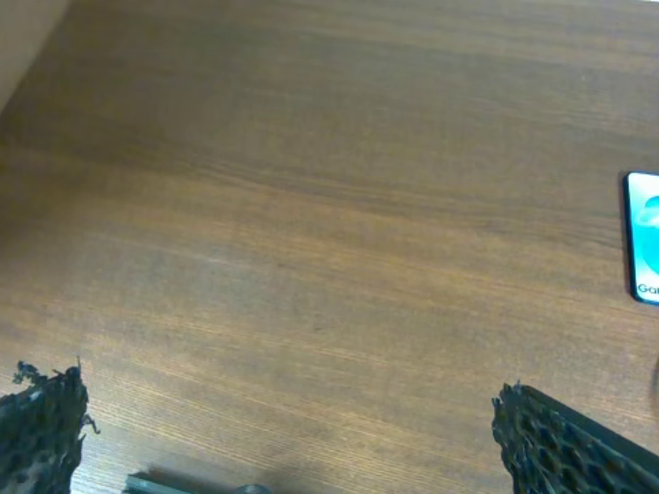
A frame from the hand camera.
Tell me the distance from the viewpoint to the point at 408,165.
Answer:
21.5 inches
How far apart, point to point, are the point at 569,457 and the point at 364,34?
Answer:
25.8 inches
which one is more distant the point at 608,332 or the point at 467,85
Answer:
the point at 467,85
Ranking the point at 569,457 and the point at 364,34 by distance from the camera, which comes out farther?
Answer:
the point at 364,34
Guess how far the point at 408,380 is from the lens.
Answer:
17.3 inches
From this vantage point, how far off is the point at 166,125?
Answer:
22.4 inches
